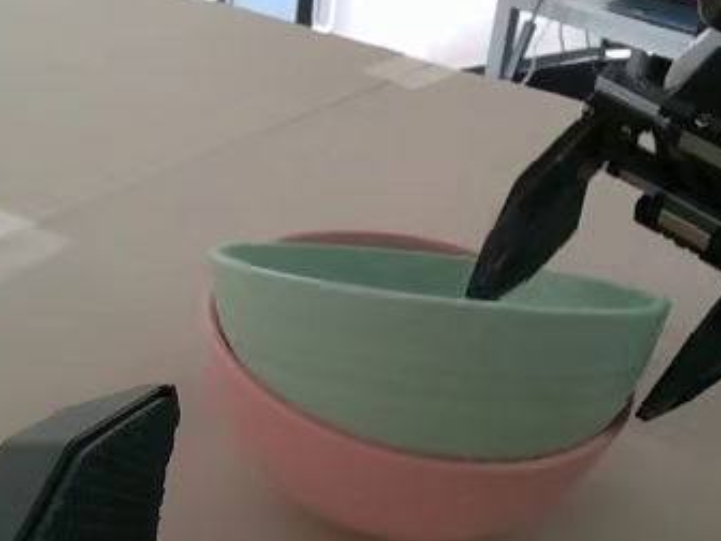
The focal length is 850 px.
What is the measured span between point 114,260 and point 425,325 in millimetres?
225

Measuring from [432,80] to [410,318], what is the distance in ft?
1.87

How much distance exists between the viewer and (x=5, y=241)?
0.39m

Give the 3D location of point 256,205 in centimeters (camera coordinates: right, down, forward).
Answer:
(-5.5, -3.4, 45.7)

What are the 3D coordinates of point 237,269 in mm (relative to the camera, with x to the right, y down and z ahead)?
(-32, 0, 221)

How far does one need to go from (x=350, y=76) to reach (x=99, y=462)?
26.05 inches

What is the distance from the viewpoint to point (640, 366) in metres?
0.22

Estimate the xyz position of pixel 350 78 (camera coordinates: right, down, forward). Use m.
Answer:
(-0.007, -0.156, 0.710)

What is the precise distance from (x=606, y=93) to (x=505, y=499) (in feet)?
0.41

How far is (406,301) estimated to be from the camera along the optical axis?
197 mm

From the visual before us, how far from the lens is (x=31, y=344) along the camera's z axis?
321 mm

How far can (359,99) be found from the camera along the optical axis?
0.66 metres

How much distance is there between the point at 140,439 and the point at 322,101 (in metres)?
0.57

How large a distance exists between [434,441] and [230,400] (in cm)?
6.2

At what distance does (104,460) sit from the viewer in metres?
0.08

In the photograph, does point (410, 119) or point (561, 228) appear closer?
point (561, 228)

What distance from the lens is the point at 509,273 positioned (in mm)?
271

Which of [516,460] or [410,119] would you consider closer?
[516,460]

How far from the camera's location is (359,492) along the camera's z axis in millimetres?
218

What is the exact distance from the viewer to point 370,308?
0.655ft
